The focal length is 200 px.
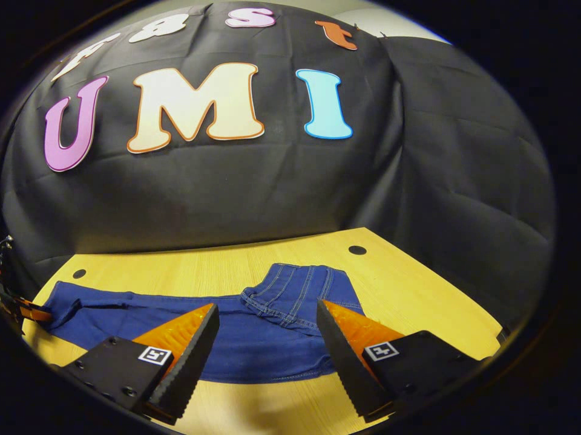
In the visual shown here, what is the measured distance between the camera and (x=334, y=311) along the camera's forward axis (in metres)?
0.12

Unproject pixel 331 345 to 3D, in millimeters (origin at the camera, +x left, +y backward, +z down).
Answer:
(-30, -99, 95)

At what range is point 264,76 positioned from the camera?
42.2 centimetres

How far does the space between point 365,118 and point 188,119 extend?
1.891 feet

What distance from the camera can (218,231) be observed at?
0.53 metres

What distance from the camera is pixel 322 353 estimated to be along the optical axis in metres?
0.21

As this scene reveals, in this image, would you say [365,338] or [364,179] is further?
[364,179]

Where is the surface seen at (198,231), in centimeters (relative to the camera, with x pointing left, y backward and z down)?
(26.5, -51.3, 4.6)

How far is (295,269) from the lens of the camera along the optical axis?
1.349ft

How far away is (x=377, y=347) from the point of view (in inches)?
2.64

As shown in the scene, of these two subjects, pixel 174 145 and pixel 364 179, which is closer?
pixel 174 145

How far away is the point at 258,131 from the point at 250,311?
19.08 inches

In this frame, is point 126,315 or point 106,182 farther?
point 106,182

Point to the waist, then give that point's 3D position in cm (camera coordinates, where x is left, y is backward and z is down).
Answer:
(298, 290), at (-1.7, -34.7, 15.8)

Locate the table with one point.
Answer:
(425, 296)

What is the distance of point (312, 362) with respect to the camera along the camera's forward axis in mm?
190

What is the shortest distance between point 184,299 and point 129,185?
0.36 meters

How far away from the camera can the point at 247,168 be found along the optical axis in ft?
1.61

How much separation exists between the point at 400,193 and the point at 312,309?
30.19 inches
